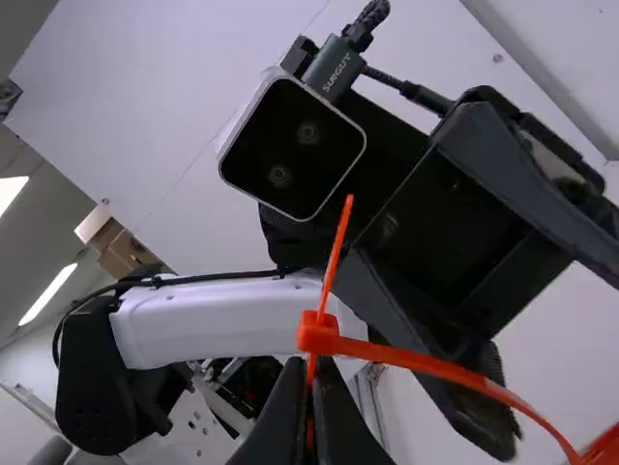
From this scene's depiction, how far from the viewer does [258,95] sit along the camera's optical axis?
126 mm

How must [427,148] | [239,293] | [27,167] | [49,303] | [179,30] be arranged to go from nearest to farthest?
[427,148] → [239,293] → [179,30] → [27,167] → [49,303]

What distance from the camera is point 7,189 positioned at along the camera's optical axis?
265.9cm

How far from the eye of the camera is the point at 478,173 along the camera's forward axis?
0.352ft

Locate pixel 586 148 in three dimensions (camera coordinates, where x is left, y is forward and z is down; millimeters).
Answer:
(-538, 732, -172)

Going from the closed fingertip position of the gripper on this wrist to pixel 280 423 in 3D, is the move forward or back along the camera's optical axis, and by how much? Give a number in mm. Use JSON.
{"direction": "back", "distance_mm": 33}

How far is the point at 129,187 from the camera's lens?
0.778 metres

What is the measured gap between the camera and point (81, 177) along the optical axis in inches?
30.67

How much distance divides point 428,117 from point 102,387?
68.3cm

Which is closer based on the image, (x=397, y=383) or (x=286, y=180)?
(x=286, y=180)

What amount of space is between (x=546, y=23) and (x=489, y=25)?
0.106m

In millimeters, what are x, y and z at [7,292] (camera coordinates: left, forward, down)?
(2864, 3542, 519)

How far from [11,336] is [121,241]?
2.503 meters

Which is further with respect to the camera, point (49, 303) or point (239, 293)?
point (49, 303)

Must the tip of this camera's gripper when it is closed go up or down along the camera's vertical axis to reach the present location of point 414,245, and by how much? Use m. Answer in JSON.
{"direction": "up", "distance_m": 0.032}

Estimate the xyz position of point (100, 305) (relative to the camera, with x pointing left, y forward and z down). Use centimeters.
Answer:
(14.9, 26.6, 4.8)

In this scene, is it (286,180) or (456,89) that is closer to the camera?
(286,180)

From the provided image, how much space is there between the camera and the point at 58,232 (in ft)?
11.719

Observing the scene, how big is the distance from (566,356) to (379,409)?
35.1 cm

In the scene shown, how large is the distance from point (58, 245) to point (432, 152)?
4.388m

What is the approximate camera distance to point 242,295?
255 mm

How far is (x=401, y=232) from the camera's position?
5.61 inches

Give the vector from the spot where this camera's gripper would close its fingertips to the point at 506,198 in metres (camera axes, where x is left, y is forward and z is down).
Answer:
(-0.051, 0.004, -0.045)

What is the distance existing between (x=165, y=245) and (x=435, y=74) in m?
0.638

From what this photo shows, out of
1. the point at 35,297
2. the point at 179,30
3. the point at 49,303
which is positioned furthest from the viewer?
the point at 49,303

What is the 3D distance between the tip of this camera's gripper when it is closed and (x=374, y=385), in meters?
0.768

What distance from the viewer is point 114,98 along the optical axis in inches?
29.16
